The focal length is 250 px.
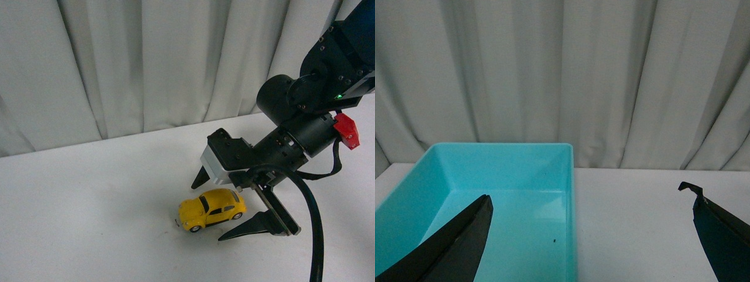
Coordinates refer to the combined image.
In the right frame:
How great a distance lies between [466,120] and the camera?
1.487ft

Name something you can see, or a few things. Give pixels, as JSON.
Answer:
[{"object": "turquoise bin", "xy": [510, 160]}]

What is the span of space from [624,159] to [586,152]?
0.084 meters

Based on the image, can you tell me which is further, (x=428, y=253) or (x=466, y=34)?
(x=466, y=34)

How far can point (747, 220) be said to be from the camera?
0.418m

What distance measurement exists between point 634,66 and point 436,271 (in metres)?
0.408

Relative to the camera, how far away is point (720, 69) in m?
0.404

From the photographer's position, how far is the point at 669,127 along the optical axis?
0.459 metres

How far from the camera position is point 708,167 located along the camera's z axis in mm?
526

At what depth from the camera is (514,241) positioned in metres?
0.375

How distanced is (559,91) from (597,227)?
0.784 ft

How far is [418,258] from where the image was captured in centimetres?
6.6

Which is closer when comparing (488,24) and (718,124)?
(488,24)

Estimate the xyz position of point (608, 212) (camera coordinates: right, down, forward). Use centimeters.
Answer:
(8.1, 12.5, 42.9)

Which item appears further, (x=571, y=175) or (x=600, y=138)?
(x=600, y=138)

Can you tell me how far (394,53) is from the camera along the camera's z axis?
40.3cm

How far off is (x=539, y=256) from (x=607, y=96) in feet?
0.913

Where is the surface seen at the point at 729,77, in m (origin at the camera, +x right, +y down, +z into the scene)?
(0.284, -0.107, 0.415)
